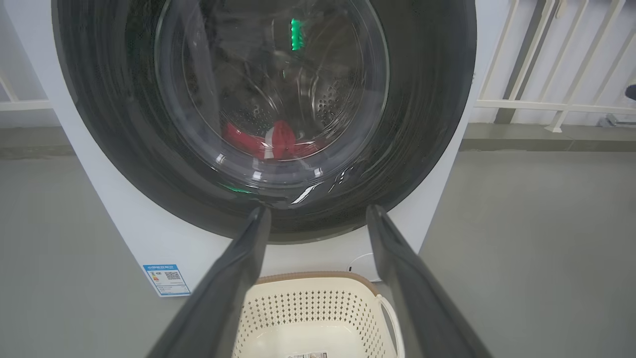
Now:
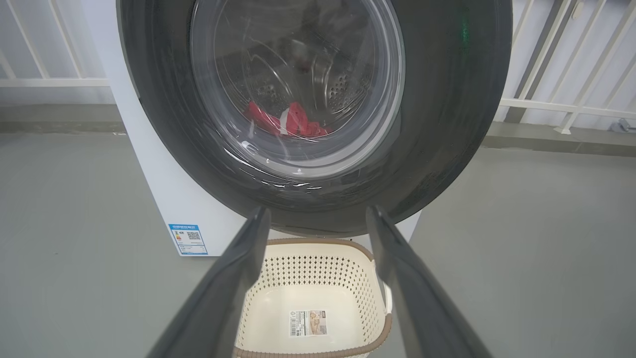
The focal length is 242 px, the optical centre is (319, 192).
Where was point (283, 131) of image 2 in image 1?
[268, 151]
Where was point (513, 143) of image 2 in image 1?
[506, 145]
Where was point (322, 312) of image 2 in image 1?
[323, 354]
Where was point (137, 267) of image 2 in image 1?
[111, 312]
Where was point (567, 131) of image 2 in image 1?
[558, 129]
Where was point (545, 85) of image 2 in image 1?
[533, 85]
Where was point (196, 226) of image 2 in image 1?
[174, 266]
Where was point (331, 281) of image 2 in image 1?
[331, 316]
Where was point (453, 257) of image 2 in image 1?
[461, 275]
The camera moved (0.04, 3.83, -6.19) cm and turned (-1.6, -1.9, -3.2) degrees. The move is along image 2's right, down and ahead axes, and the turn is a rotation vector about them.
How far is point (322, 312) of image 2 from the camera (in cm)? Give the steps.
Same point in image 1: (323, 354)
Lens distortion: small
Corrected for the turn = (323, 354) rotated by (1.6, 1.9, 3.2) degrees = (322, 345)
Parallax in y = 345 − 312 = 33 px
Pixels from centre = 345 − 192 = 153 px
Depth = (focal length × move down − pixels from centre × move ahead) ÷ parallax = (242 × 3.83 − 153 × (-6.19)) ÷ 33 = (926.86 − (-947.07)) ÷ 33 = 1873.93 ÷ 33 = 56.8 cm
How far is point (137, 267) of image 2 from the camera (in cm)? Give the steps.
Same point in image 1: (111, 312)
Lens distortion: too large to triangulate
Depth ≈ 63.2 cm
